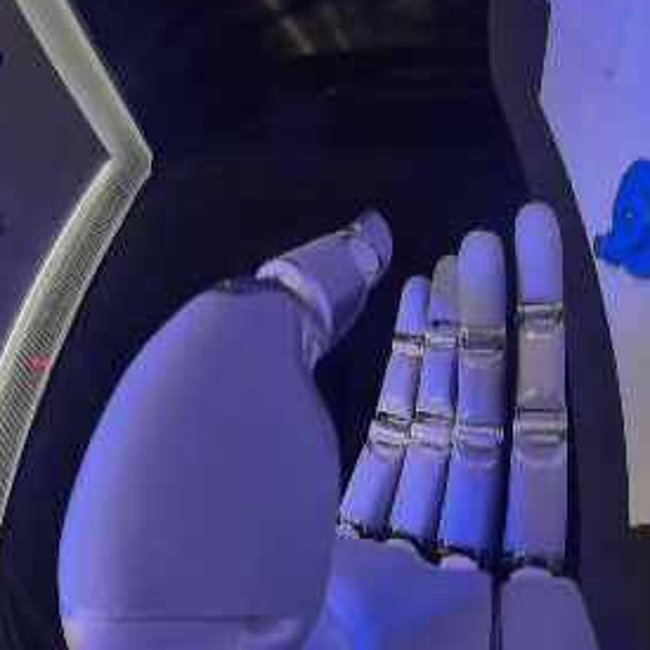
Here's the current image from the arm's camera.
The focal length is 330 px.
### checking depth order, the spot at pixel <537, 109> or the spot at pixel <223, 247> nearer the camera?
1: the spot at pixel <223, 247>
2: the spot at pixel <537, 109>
2

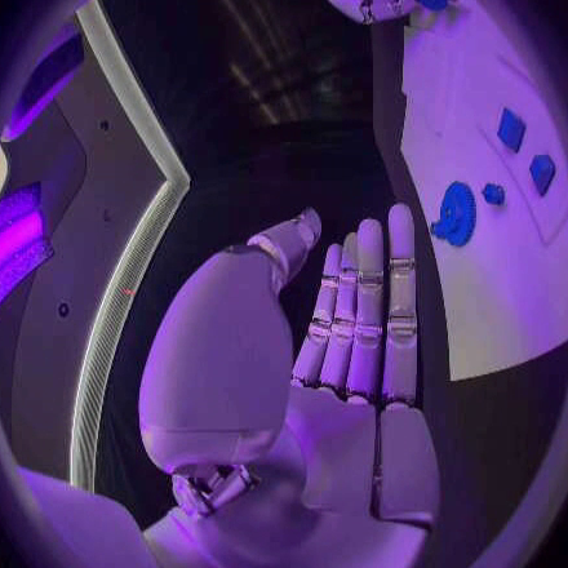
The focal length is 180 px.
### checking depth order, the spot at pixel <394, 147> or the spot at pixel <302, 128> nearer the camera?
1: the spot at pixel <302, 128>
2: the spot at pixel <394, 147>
2

